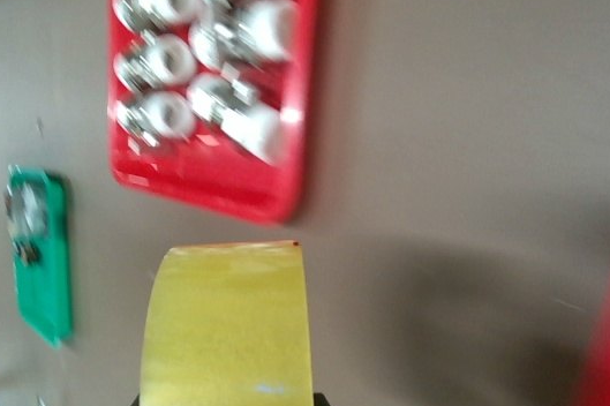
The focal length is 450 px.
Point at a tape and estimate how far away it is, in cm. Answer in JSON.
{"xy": [225, 386], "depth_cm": 13.1}
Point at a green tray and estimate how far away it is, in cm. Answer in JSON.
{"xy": [36, 196], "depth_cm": 80.5}
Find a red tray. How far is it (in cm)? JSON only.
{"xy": [204, 172], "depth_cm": 46.5}
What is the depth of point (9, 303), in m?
1.194
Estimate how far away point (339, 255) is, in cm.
35.6
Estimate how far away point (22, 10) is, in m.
0.852
